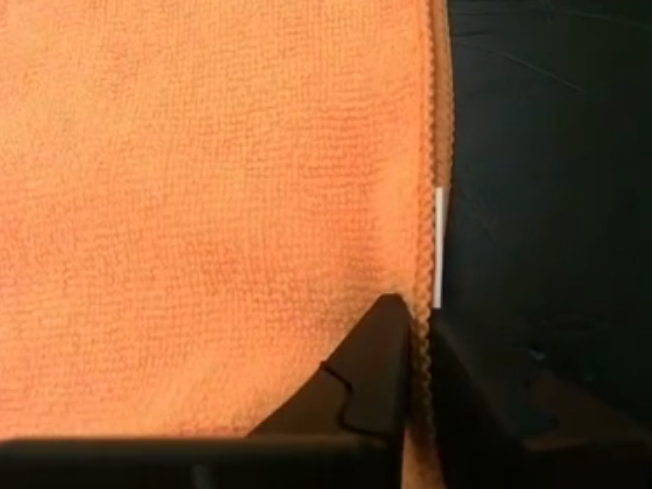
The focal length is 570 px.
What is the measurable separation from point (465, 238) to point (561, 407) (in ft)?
0.189

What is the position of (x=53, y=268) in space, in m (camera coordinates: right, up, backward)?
(-0.060, -0.005, -0.129)

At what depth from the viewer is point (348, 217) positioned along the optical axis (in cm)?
12.0

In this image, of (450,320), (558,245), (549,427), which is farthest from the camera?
(558,245)

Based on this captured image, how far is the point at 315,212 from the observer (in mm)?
120

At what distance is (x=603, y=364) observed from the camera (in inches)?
4.17

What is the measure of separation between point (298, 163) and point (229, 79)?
27 millimetres

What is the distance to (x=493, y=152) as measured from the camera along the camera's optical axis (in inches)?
4.73

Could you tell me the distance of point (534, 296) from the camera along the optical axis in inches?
4.39

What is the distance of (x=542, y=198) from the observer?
0.379ft

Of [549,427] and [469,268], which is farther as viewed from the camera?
[469,268]

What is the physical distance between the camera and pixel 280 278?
118 mm

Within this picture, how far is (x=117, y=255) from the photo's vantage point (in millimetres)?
126

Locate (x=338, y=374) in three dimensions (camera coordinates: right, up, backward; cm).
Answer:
(0.2, -1.7, -7.3)

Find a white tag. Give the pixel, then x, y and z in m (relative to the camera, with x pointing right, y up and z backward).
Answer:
[439,238], at (0.023, 0.001, -0.115)

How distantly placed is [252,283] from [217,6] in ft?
0.220

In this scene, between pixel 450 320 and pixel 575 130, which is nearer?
pixel 450 320
